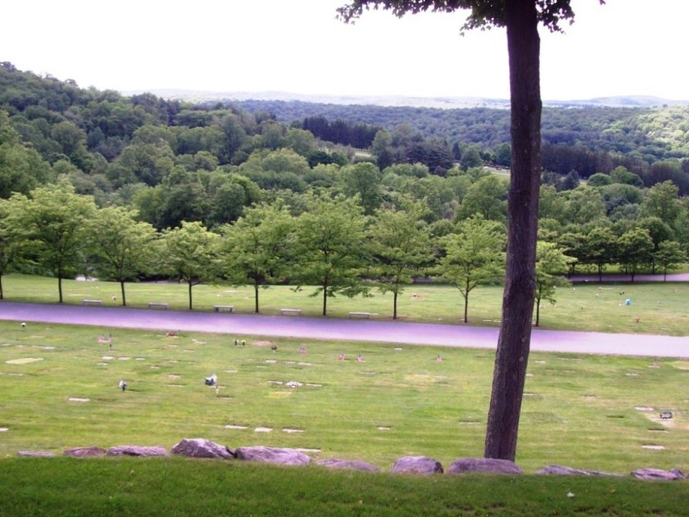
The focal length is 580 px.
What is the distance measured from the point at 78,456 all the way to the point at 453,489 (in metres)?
4.72

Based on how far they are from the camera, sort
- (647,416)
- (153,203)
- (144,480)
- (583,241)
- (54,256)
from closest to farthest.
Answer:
(144,480), (647,416), (54,256), (583,241), (153,203)

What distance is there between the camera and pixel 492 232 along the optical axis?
36.3 meters

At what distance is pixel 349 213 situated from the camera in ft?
112

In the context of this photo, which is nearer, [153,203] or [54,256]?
[54,256]

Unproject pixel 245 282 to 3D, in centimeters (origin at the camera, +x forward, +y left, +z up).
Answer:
(3299, 561, -136)

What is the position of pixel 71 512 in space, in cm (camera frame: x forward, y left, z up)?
(593, 275, -257)

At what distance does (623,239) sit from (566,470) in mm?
54267

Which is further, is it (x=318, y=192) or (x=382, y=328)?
(x=318, y=192)

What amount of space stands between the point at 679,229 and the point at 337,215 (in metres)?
56.6

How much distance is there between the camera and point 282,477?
6.89 m

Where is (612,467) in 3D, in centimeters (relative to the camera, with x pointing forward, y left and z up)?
(1127, -528, -411)

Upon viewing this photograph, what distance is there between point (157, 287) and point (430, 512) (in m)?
40.6

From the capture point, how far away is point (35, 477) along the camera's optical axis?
6575mm

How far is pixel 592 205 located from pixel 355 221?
52.7m

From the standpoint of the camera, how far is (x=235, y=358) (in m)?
21.7

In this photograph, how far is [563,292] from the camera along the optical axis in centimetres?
4796

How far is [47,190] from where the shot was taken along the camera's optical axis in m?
37.2

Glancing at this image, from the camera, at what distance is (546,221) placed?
200ft

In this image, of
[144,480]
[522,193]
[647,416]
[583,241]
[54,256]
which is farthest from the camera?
[583,241]

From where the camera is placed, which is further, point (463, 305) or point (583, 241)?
point (583, 241)

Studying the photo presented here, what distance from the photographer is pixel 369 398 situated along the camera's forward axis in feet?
55.3

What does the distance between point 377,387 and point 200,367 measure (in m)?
6.28
